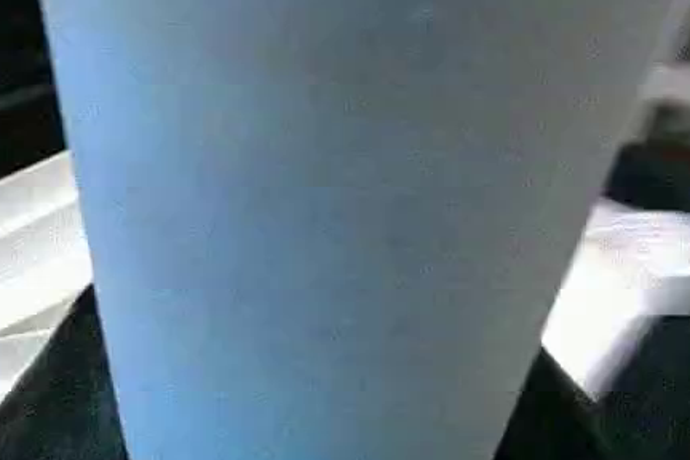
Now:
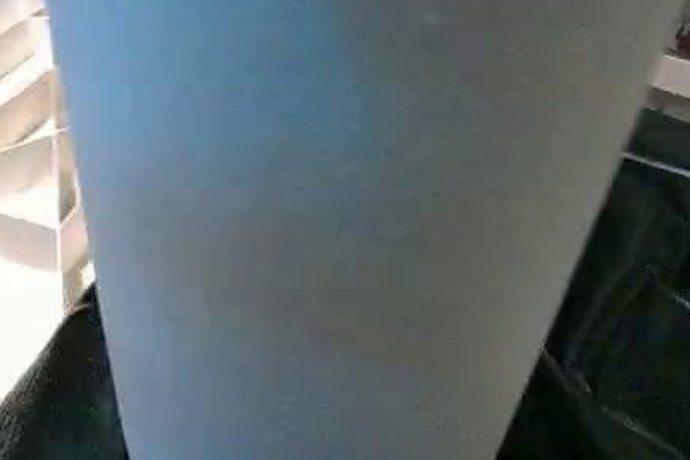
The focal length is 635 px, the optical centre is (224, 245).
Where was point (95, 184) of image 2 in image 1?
moved
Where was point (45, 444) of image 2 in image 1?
on the gripper
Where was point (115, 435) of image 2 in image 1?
on the gripper
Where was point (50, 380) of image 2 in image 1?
on the gripper
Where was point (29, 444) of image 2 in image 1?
on the gripper
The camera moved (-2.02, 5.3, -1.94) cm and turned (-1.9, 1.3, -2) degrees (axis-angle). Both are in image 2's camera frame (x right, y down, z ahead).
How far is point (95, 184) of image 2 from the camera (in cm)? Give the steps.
Same point in image 1: it moved, so can't triangulate
Estimated depth ≈ 5.3 cm
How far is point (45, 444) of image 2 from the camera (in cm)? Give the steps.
Same point in image 1: it moves with the camera, so can't triangulate
Estimated depth ≈ 6.6 cm
